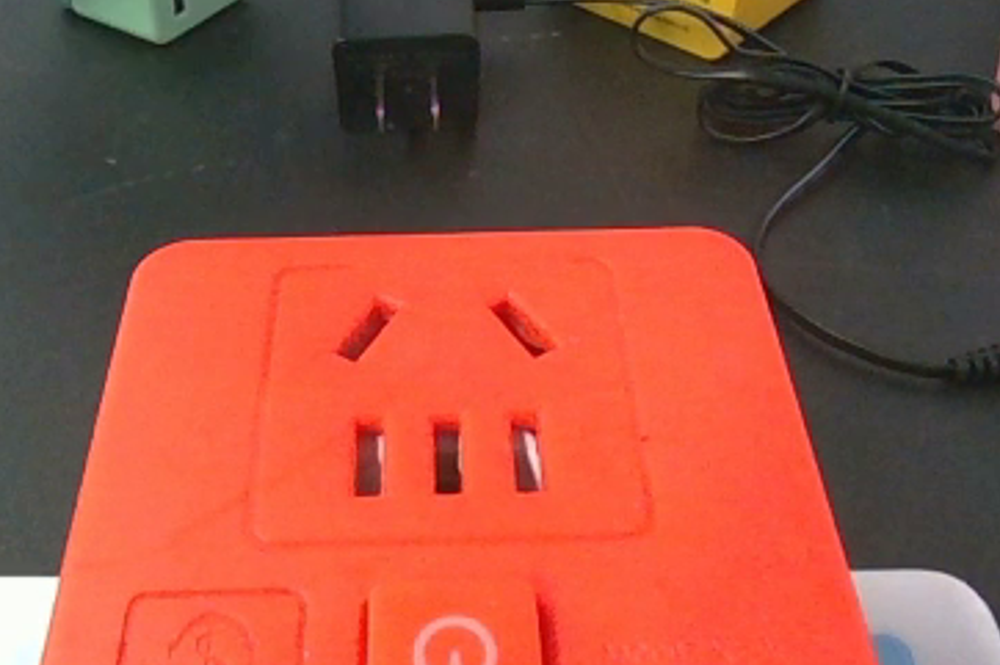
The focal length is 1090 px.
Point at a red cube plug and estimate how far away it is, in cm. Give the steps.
Location: (451, 602)
Endpoints: (51, 636), (866, 636)
Apparent size = 866 - 51 = 815 px
True size ≈ 5.8 cm
Distance = focal length · true size / apparent size = 1090 · 5.8 / 815 = 7.8 cm
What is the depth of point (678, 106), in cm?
27.7
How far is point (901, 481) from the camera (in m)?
0.194
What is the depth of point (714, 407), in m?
0.090
